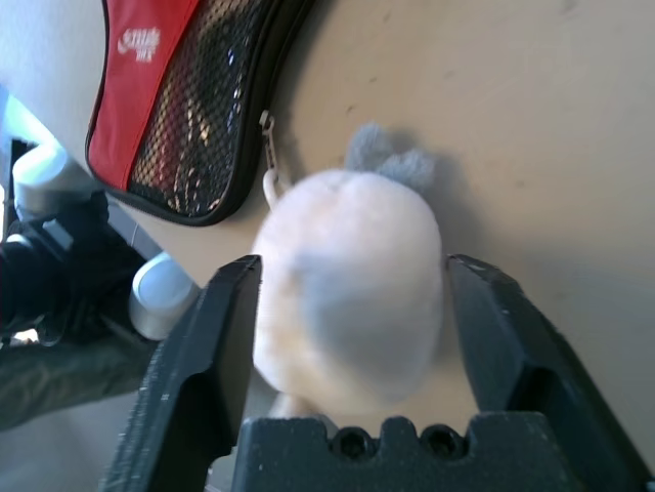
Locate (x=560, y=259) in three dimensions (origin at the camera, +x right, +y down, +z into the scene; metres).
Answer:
(0.084, 0.004, 0.141)

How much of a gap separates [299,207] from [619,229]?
0.353 feet

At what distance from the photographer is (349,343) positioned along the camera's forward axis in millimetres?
130

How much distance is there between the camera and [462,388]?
160 mm

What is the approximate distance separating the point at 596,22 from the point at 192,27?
16.6 cm

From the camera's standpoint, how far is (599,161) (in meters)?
0.134

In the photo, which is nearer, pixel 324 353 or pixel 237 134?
pixel 324 353

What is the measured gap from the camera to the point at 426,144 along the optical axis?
0.525ft

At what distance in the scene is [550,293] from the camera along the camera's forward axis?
143 millimetres

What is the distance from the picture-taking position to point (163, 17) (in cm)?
19.9

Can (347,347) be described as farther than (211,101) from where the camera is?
No

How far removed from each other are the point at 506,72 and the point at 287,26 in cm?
9.2

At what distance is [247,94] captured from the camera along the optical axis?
0.583 feet

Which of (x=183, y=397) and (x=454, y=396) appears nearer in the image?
(x=183, y=397)

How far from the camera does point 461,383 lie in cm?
16.0

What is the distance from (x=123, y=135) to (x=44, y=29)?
143mm

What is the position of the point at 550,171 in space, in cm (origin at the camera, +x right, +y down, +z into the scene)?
(8.0, -2.7, 14.1)

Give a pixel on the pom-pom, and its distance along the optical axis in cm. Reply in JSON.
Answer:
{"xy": [348, 298], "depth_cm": 12.7}
